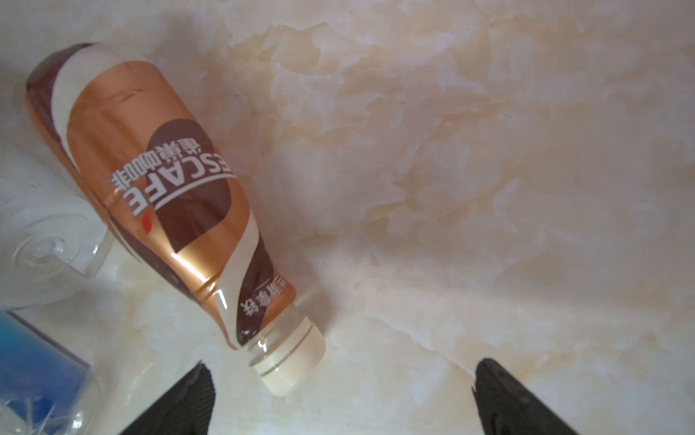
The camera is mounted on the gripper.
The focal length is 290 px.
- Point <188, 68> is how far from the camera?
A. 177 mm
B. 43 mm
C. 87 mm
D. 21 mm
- A
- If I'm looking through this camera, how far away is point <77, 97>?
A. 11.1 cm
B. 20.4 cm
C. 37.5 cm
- A
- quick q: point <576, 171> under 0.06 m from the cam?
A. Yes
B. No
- B
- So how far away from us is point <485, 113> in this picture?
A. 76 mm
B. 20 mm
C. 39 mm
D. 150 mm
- D
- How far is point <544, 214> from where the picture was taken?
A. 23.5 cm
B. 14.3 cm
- B
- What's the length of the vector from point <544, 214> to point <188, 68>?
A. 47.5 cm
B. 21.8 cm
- B
